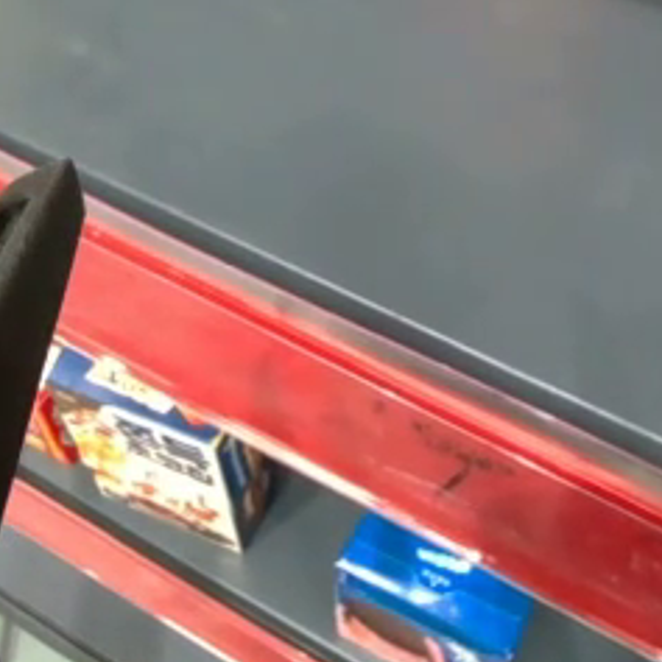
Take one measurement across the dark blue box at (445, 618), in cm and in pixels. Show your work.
Actual size ~ 9.1 cm
Endpoints: (339, 559), (511, 656)
Size in the image = sqrt((511 - 339)**2 + (656 - 559)**2) = 197 px
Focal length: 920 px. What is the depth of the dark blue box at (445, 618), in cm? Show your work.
Depth = focal length * actual size / size in the image = 920 * 9.1 / 197 = 42.5 cm
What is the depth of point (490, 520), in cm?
20.9
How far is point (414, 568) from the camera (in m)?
0.44
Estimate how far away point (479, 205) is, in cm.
23.8
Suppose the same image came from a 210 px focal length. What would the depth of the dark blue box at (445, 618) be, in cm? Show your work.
Depth = focal length * actual size / size in the image = 210 * 9.1 / 197 = 9.7 cm
